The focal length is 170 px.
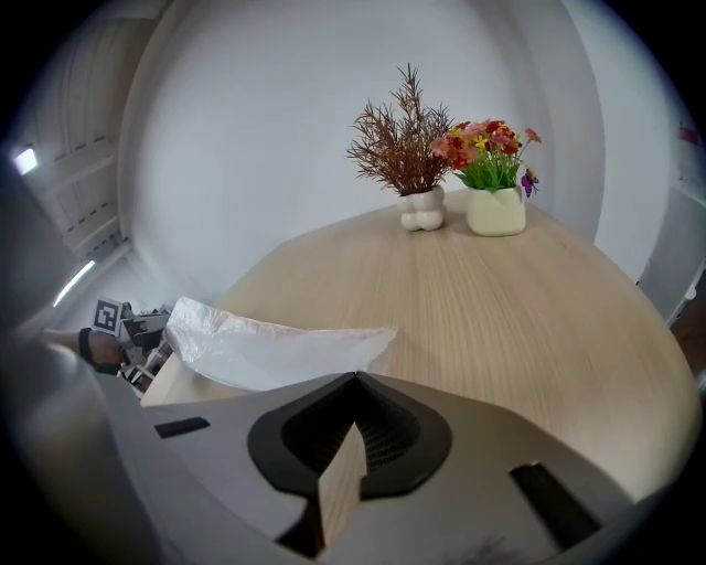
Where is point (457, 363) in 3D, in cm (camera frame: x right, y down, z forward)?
(8.8, 6.9, 12.1)

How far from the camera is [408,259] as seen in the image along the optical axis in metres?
0.280

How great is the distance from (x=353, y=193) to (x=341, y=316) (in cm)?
61.2

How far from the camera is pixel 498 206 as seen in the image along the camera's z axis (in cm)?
20.6

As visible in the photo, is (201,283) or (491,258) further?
(201,283)

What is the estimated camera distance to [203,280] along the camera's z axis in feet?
4.499

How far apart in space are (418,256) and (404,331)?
156mm

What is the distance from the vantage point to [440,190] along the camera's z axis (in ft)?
0.989

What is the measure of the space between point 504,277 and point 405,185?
25.5 cm

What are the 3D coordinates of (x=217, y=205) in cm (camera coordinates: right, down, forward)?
(-87.0, -49.1, 81.8)

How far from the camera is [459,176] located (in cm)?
25.0

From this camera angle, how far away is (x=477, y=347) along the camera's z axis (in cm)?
12.4

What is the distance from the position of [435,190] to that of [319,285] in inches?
11.96

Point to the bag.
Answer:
(265, 347)

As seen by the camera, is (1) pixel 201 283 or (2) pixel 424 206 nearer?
(2) pixel 424 206

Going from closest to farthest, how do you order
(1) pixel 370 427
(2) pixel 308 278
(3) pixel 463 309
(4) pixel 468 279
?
(1) pixel 370 427, (3) pixel 463 309, (4) pixel 468 279, (2) pixel 308 278

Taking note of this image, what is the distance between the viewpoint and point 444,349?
13.6cm

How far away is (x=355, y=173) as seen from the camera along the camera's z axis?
0.609m
